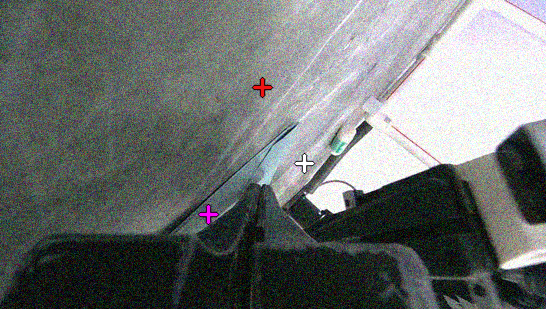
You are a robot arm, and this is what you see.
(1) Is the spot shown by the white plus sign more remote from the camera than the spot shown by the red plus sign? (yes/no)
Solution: yes
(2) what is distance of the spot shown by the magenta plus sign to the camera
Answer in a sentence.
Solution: The spot shown by the magenta plus sign appears at a camera distance of 11.7 centimeters.
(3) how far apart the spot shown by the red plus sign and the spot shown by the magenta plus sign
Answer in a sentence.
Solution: The vector from the spot shown by the red plus sign to the spot shown by the magenta plus sign has a length of 6.7 centimeters.
